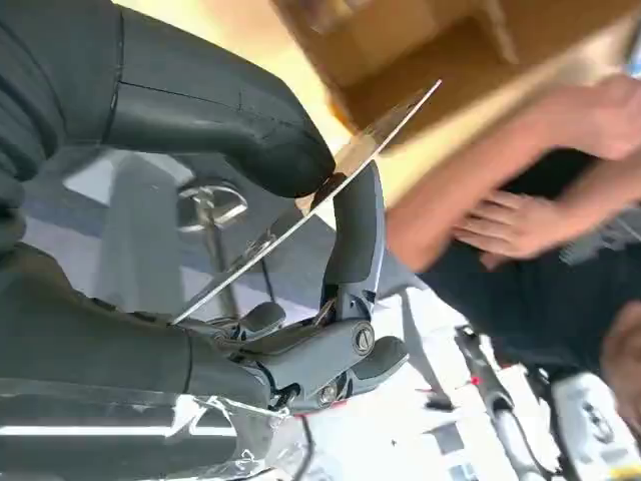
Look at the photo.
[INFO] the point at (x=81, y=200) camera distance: 1.4 meters
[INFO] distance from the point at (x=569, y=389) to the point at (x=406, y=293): 2.1 meters
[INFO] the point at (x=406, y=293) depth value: 3.7 meters
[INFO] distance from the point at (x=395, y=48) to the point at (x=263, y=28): 0.1 meters
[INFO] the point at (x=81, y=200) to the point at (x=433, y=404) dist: 2.9 meters
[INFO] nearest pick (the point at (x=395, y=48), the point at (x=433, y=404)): the point at (x=395, y=48)
